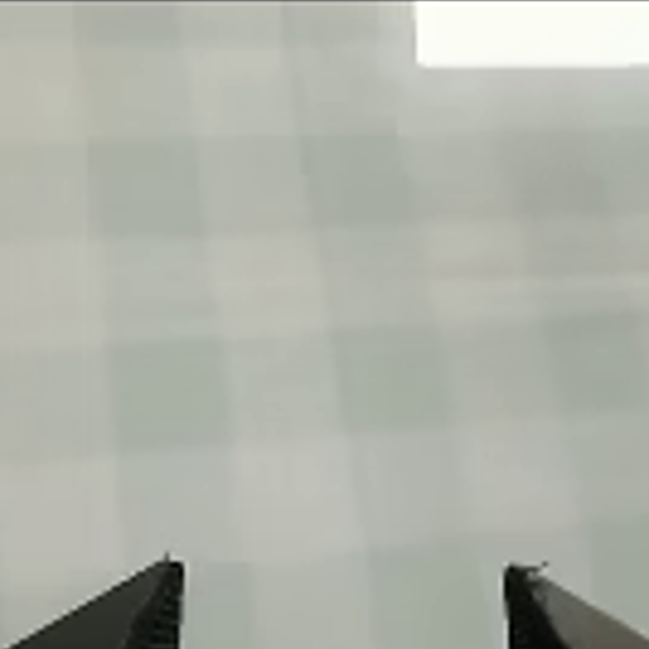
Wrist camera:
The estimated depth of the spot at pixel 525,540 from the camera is 39.2 cm.
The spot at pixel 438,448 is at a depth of 40.0 cm.
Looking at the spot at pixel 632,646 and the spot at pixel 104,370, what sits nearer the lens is the spot at pixel 632,646.
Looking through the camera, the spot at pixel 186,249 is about 41.1 cm away.
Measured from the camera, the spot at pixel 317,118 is 43.9 cm away.
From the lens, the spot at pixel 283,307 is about 40.9 cm away.
